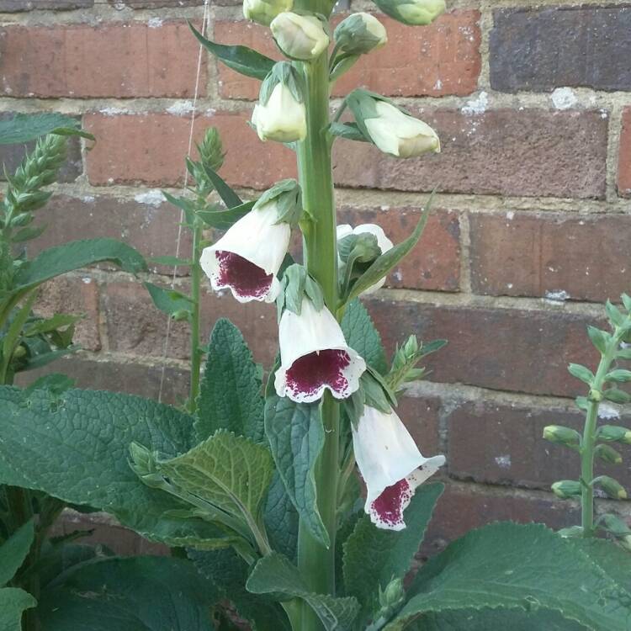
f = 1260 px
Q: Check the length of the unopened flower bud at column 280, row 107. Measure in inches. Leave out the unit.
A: 1.6
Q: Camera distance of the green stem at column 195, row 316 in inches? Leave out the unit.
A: 36.7
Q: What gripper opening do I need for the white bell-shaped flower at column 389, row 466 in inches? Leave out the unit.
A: 1.9
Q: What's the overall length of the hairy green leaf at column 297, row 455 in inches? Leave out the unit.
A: 3.1
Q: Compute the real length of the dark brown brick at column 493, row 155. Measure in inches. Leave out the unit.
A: 8.5
